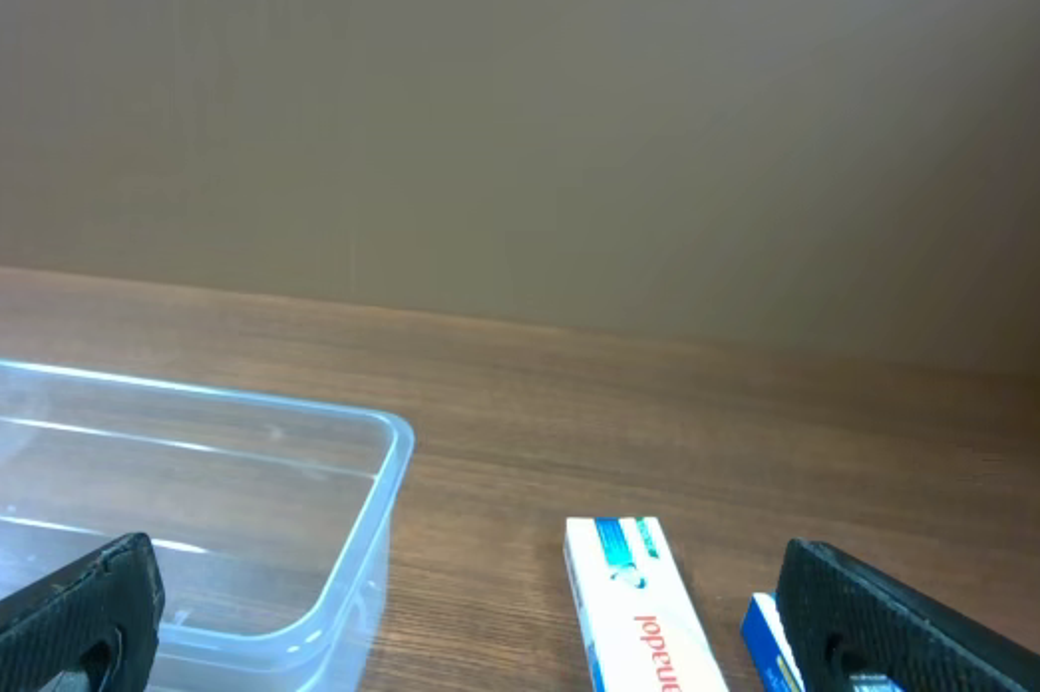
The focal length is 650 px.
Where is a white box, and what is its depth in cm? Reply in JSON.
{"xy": [645, 641], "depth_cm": 28.5}
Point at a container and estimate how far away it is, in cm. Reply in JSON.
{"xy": [36, 456], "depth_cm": 32.6}
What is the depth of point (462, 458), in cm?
43.7
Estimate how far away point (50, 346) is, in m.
0.538
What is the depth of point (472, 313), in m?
0.643
